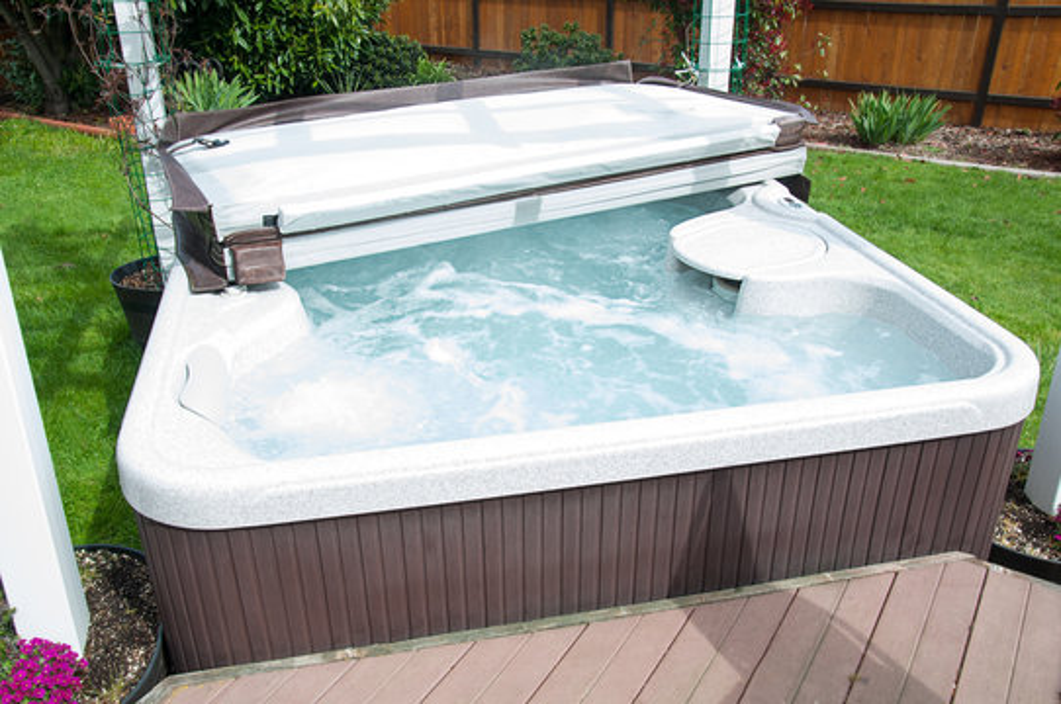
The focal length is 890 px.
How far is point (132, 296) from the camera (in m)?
3.20
